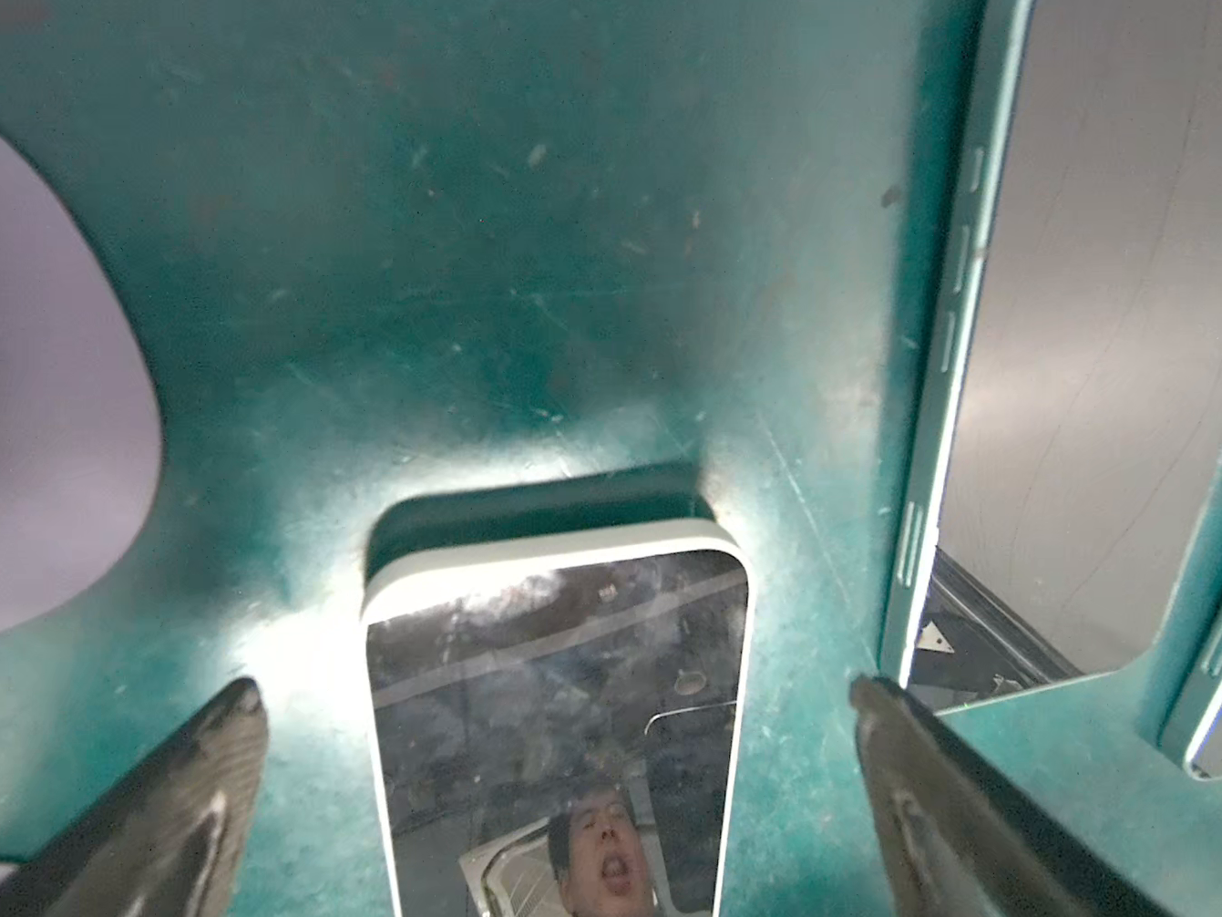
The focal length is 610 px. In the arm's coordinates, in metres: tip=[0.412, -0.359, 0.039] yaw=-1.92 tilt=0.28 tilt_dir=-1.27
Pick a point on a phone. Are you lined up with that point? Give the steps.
Phone: at (556, 745)
Where the gripper would land: (538, 641)
Error right in the picture ≈ 0.004 m
Error up in the picture ≈ -0.024 m
Picture right, in the arm's axes = (cos(yaw), sin(yaw)) = (cos(-1.92), sin(-1.92)) = (-0.342, -0.940)
Picture up, in the arm's axes = (-sin(yaw), cos(yaw)) = (0.940, -0.342)
Move = error right · picture right + error up · picture up = 0.004 · (-0.342, -0.940) + (-0.024) · (0.940, -0.342) = (-0.024, 0.004) m
Target = tip + move = (0.412, -0.359) + (-0.024, 0.004) = (0.388, -0.355) m
Distance to move = √((-0.024)² + 0.004²) = 0.024 m
Lined up (within 0.02 m)? 0.024 ≥ 0.02, so no
